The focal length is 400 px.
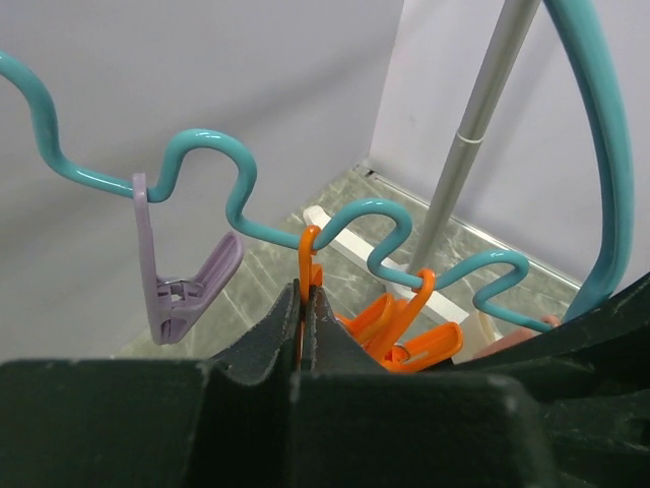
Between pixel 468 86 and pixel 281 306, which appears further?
pixel 468 86

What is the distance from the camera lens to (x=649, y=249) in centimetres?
55.1

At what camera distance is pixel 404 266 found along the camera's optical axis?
1.741 ft

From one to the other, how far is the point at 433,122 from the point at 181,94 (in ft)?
1.409

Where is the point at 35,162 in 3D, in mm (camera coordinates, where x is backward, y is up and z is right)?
(-276, 59, -202)

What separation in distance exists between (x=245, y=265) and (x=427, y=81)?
39.3cm

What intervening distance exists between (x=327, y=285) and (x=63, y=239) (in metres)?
0.310

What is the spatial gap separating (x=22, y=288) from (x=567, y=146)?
2.110 feet

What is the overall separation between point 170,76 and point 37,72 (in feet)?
0.329

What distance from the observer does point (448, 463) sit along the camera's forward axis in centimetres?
2.9

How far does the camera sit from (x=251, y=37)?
37.8cm

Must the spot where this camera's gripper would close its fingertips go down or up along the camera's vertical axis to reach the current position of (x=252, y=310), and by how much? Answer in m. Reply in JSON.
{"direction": "down", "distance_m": 0.062}

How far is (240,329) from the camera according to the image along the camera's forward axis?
0.474 m

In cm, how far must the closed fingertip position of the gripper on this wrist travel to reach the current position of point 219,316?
36.0

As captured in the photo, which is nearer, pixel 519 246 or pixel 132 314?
pixel 132 314

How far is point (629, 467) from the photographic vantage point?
10.5 centimetres

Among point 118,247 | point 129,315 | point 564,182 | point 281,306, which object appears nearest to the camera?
point 281,306

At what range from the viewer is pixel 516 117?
562 millimetres

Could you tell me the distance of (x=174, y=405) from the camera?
3.2 centimetres

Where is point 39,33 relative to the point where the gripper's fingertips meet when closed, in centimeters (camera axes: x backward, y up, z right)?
(-9.1, 14.8, -16.8)

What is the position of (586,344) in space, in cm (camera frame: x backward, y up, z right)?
(-13.2, -3.3, 8.8)

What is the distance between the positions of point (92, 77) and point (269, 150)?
0.236 m

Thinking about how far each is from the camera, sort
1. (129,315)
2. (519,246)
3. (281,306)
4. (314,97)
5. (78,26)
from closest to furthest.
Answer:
(281,306) → (78,26) → (129,315) → (314,97) → (519,246)

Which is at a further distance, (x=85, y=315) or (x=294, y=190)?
(x=294, y=190)

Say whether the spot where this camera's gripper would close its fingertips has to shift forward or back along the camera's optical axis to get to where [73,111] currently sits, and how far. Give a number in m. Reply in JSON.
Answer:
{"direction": "forward", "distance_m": 0.130}

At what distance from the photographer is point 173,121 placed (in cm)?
35.3

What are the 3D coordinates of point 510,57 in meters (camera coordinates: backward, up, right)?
(-0.282, 0.136, 0.134)
